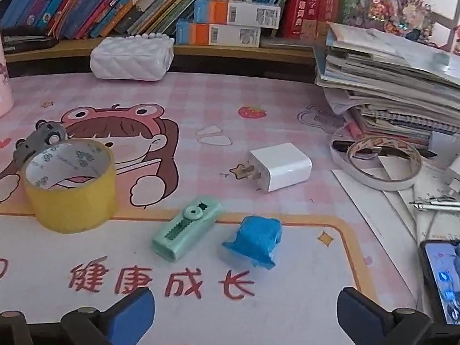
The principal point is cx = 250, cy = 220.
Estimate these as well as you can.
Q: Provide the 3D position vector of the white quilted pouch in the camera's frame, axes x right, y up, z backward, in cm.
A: (-17.4, 23.6, -48.3)
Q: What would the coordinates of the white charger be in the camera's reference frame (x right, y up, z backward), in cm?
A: (3.5, 4.0, -32.7)
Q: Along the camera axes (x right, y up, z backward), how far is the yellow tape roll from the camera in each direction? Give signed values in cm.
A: (-13.8, 1.4, -25.4)
